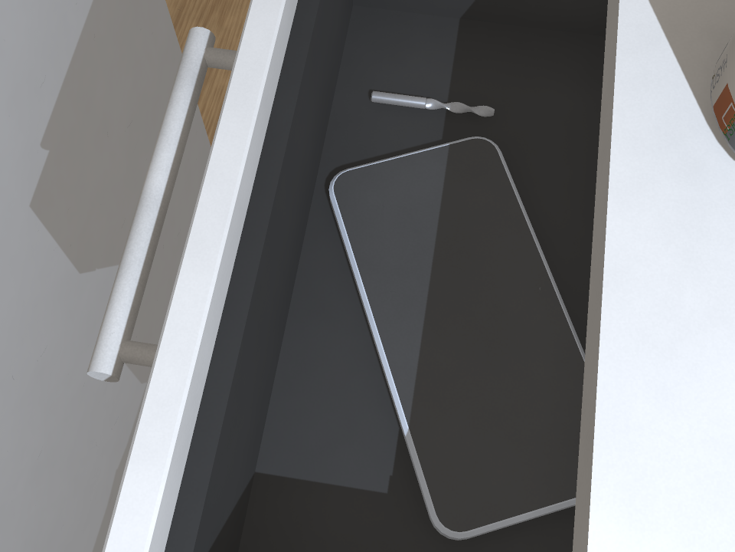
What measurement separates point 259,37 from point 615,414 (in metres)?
0.17

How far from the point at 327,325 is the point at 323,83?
0.10 metres

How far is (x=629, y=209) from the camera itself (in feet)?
0.81

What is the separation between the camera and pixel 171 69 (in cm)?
133.6

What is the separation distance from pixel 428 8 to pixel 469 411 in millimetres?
195

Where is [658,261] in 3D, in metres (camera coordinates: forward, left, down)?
(0.242, -0.079, -0.004)

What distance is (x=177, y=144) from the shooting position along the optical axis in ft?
1.09

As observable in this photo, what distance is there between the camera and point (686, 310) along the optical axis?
236 mm

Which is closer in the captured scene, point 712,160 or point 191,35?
point 712,160

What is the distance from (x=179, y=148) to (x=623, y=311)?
17.9 cm

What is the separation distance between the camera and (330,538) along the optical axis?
12.76 inches

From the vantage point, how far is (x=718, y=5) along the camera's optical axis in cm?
27.7

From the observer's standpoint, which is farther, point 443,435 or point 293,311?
point 293,311

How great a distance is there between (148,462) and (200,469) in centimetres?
2.1

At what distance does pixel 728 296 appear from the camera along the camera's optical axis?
0.779 feet

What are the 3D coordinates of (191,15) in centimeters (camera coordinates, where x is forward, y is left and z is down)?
(213.9, 42.5, -62.8)

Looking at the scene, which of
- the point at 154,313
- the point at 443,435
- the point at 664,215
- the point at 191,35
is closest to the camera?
the point at 664,215

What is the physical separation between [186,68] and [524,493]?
20.6 centimetres

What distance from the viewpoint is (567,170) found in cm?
38.6

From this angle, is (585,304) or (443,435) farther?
(585,304)

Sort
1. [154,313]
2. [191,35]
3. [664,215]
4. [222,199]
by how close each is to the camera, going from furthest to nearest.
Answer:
[154,313] → [191,35] → [222,199] → [664,215]

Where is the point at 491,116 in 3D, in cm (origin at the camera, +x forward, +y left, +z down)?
(39.7, -5.5, -7.2)

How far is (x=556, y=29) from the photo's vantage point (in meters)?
0.42
